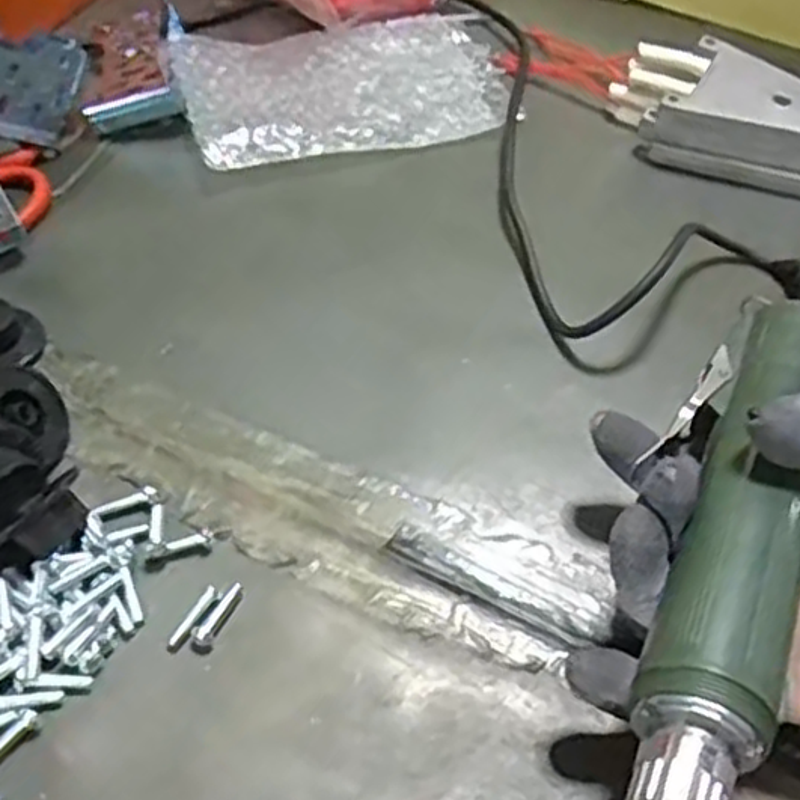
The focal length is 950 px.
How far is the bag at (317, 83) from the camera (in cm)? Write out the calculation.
Edge pixels: (183, 103), (504, 78)
True span ~ 16.7 cm
Apparent span = sqrt((504 - 183)**2 + (103 - 78)**2) = 322 px
Distance = focal length * true span / apparent span = 950 * 16.7 / 322 = 49.3 cm
